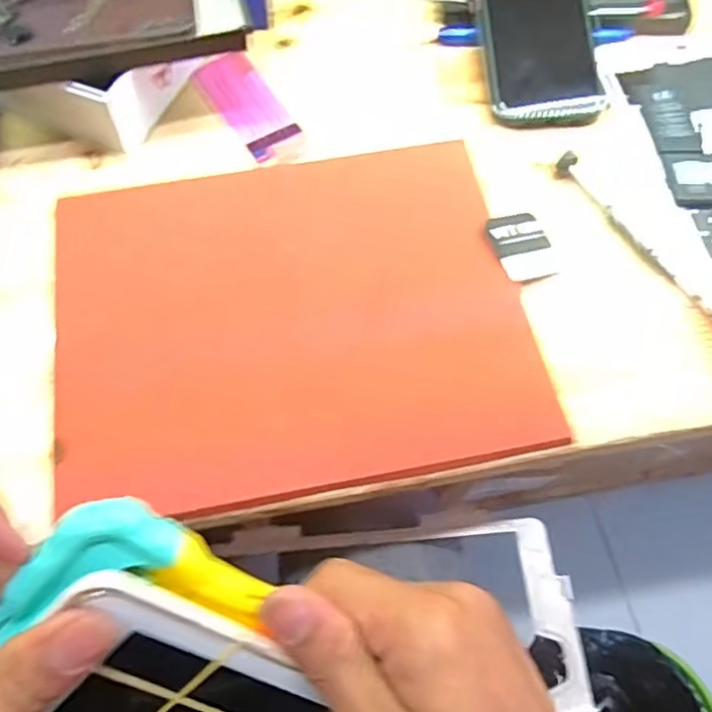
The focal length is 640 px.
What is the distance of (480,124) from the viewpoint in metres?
0.399

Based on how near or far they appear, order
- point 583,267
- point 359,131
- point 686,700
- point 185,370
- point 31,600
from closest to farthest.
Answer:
point 31,600, point 185,370, point 583,267, point 359,131, point 686,700

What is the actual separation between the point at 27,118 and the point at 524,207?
305 millimetres

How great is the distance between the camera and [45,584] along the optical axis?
0.199 m

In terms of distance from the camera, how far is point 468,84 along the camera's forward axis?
0.412 metres

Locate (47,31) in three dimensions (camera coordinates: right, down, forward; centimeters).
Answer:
(-17.6, -18.5, 35.7)

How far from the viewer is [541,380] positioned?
0.330 meters

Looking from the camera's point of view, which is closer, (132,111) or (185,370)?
(185,370)

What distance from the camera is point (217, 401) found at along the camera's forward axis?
0.311 meters

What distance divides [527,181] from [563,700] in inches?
12.01

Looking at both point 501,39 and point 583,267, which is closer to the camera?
point 583,267

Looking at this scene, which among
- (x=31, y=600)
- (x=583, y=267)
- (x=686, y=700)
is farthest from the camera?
(x=686, y=700)

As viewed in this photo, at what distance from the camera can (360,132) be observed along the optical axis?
1.313 feet

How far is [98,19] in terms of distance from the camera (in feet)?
1.201

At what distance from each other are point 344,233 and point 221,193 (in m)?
0.078

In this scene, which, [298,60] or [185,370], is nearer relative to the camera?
[185,370]

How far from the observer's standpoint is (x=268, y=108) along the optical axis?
0.407 m

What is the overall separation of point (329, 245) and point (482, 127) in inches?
5.16

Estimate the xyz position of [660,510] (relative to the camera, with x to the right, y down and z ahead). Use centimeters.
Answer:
(47.2, 23.9, 100.3)

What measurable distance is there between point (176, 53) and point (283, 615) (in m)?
0.307

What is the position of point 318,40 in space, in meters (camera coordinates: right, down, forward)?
(-0.026, -0.216, 0.434)

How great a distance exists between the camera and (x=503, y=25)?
0.406 meters

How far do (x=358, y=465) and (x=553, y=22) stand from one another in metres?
0.313
